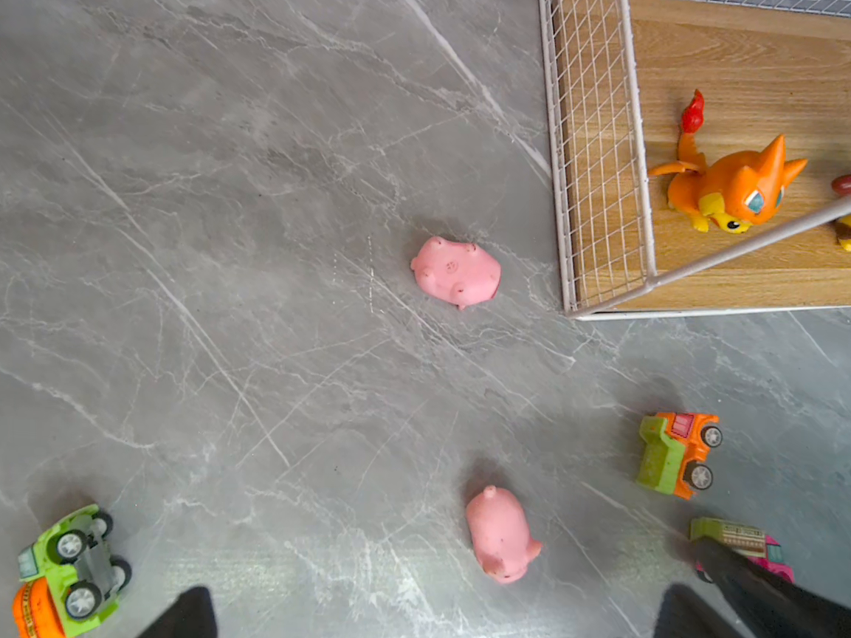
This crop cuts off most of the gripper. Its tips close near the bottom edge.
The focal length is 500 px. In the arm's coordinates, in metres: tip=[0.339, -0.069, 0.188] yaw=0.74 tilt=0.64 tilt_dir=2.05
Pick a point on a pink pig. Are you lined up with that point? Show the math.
Pink pig: pixel (505, 548)
Going straight down, the gripper lands at: (373, 487)
Gap right in the picture ≈ 0.064 m
Gap up in the picture ≈ -0.027 m
Picture right, in the arm's axes = (cos(yaw), sin(yaw)) = (cos(0.74), sin(0.74)) = (0.738, 0.674)
Picture up, in the arm's axes = (-sin(yaw), cos(yaw)) = (-0.674, 0.738)
Move = gap right × picture right + gap up × picture up = 0.064 × (0.738, 0.674) + (-0.027) × (-0.674, 0.738) = (0.065, 0.023) m
Goal = tip + move = (0.339, -0.069) + (0.065, 0.023) = (0.404, -0.046) m
Distance to move = √(0.065² + 0.023²) = 0.069 m
Lined up (within 0.02 m)? 0.069 ≥ 0.02, so no
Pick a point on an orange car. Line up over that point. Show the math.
Orange car: pixel (682, 437)
Going straight down, the gripper lands at: (373, 487)
Gap right in the picture ≈ 0.167 m
Gap up in the picture ≈ 0.023 m
Picture right, in the arm's axes = (cos(yaw), sin(yaw)) = (cos(0.74), sin(0.74)) = (0.738, 0.674)
Picture up, in the arm's axes = (-sin(yaw), cos(yaw)) = (-0.674, 0.738)
Move = gap right × picture right + gap up × picture up = 0.167 × (0.738, 0.674) + 0.023 × (-0.674, 0.738) = (0.108, 0.130) m
Goal = tip + move = (0.339, -0.069) + (0.108, 0.130) = (0.447, 0.061) m
Distance to move = √(0.108² + 0.130²) = 0.169 m
Lined up to begin with (within 0.02 m)? 0.169 ≥ 0.02, so no
